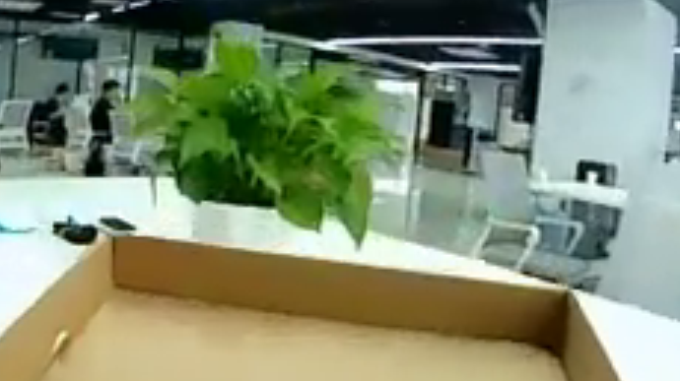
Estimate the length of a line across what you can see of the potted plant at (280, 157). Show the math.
Real span ≈ 32.6 cm
Edges: (138, 112), (371, 187)
Span in pixels = √((371 - 138)² + (187 - 112)²) = 245 px
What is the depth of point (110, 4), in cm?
520.0
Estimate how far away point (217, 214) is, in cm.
77.3
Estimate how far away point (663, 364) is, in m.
0.679
